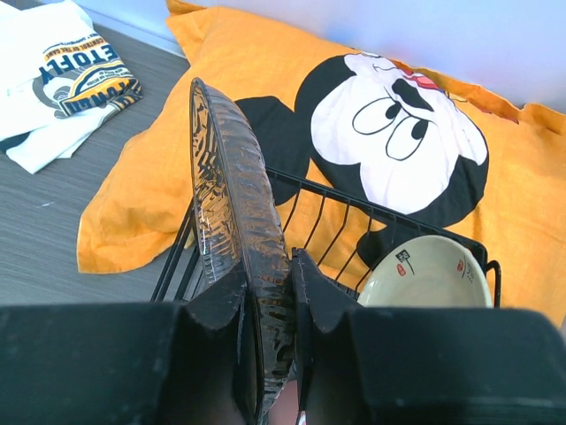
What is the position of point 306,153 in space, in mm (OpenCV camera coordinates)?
(26, -70, 415)

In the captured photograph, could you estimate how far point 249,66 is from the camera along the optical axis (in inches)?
17.74

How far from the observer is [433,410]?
0.028 meters

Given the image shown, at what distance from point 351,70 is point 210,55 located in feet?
0.638

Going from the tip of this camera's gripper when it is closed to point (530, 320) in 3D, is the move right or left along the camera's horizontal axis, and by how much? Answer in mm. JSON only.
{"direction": "right", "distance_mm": 27}

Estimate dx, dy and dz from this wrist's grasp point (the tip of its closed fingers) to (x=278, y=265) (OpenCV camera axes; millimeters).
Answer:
(1, -1, -37)

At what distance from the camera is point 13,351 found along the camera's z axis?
0.103ft

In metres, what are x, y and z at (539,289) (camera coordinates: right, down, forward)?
(0.323, 0.098, 0.434)

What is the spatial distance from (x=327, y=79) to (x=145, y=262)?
349mm

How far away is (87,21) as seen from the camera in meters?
0.550

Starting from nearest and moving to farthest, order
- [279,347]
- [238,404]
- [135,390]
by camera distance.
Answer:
[135,390] < [238,404] < [279,347]

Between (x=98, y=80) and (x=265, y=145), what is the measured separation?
12.30 inches

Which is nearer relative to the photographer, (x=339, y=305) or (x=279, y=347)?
(x=339, y=305)

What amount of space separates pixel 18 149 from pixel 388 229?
20.62 inches

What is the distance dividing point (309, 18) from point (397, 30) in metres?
0.133

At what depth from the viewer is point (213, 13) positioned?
54.0 centimetres

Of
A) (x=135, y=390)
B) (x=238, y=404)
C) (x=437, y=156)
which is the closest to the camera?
(x=135, y=390)

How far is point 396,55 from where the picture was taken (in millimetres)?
539

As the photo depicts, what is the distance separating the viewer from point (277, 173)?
30.3 cm

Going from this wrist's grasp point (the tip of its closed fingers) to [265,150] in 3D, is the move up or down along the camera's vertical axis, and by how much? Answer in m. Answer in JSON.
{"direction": "up", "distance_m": 0.091}

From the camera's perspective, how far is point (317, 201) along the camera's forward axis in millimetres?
428

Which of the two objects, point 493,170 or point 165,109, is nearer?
point 493,170

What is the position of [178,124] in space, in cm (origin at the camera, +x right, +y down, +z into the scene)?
(-13.5, -11.1, 43.9)

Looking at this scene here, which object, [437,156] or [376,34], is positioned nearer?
[437,156]

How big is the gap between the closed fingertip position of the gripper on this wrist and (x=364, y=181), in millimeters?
291

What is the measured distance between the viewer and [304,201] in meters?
0.430

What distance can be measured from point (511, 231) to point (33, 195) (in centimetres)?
65.0
